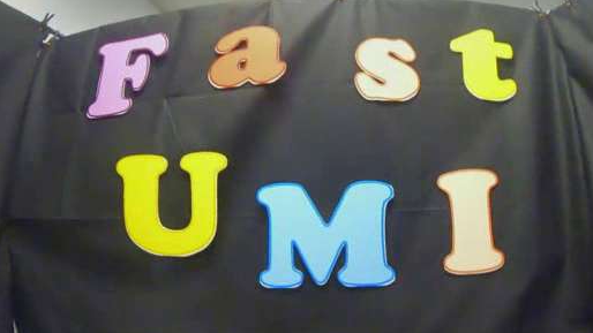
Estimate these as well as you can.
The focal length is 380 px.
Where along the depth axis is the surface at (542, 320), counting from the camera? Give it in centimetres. It's roughly 70.3 cm from the lens.
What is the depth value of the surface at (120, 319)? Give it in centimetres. Its depth is about 86.8 cm.
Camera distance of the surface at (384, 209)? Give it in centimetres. Looks like 90.1 cm.
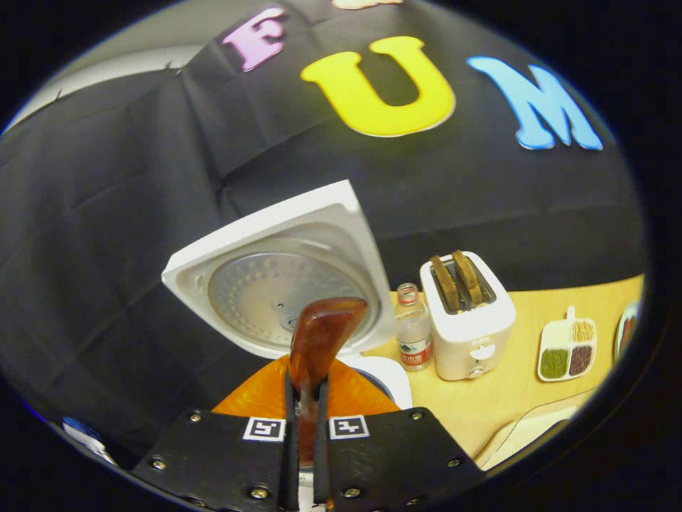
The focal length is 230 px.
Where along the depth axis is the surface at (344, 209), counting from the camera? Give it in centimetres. It's roughly 13.9 cm from the lens.
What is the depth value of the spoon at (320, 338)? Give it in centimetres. Its depth is about 9.1 cm.
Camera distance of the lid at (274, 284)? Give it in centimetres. Looks like 18.8 cm.
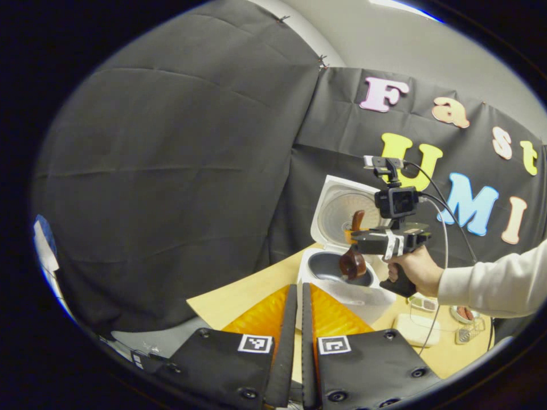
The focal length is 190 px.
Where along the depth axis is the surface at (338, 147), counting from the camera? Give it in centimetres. It's roughly 99.8 cm from the lens.
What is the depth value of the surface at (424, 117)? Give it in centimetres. Its depth is about 64.9 cm.
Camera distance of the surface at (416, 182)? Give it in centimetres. Looks like 72.5 cm.
